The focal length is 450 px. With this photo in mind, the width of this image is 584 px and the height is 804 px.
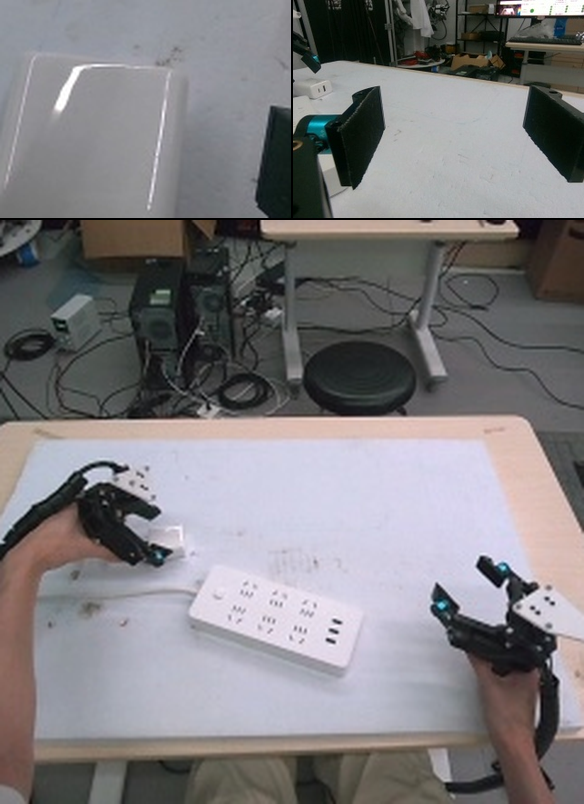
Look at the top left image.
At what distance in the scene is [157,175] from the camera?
0.111 meters

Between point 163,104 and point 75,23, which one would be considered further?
point 75,23

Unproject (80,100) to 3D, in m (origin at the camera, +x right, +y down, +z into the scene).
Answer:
(-0.017, -0.002, 0.114)

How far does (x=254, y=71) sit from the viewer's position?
5.96 inches

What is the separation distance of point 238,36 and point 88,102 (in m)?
0.064

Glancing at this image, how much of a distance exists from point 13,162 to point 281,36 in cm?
9.6

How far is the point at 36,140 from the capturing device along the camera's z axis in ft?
0.363

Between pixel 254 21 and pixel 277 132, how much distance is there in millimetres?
62

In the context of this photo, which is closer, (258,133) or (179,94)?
(179,94)

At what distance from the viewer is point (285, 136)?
0.103 meters

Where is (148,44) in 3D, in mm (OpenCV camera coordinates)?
(0, -21, 152)

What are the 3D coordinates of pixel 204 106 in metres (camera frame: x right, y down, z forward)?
(0.018, 0.000, 0.147)

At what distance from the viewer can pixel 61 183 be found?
107 mm

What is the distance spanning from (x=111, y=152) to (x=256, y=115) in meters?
0.056

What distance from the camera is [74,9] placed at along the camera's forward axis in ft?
0.503

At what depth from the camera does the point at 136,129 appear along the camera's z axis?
11.3 centimetres

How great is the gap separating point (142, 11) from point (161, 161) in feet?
0.204

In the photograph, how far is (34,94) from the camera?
0.114 meters

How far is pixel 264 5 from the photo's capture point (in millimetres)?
159

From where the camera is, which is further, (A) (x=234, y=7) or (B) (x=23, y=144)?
(A) (x=234, y=7)
